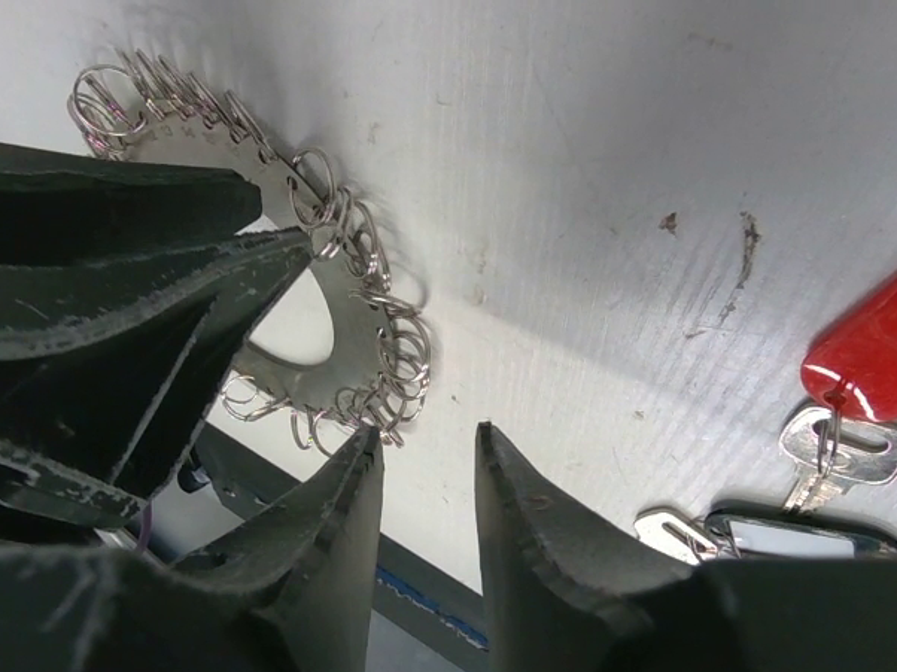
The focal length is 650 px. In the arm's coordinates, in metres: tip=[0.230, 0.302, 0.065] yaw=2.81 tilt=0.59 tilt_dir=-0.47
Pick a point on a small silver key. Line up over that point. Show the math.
Small silver key: pixel (867, 458)
Where the gripper would land: (531, 316)
Gap right in the image ≈ 0.087 m
Gap up in the image ≈ -0.002 m
Image right, in the arm's axes = (cos(yaw), sin(yaw)) = (cos(2.81), sin(2.81)) = (-0.946, 0.326)
Image up, in the arm's axes = (-sin(yaw), cos(yaw)) = (-0.326, -0.946)
Move = gap right * image right + gap up * image up = 0.087 * (-0.946, 0.326) + (-0.002) * (-0.326, -0.946) = (-0.082, 0.030) m
New position = tip + move = (0.230, 0.302) + (-0.082, 0.030) = (0.148, 0.332) m
Length of the move = sqrt((-0.082)^2 + 0.030^2) = 0.087 m
Lined up before moving (within 0.02 m)? 0.087 >= 0.02, so no
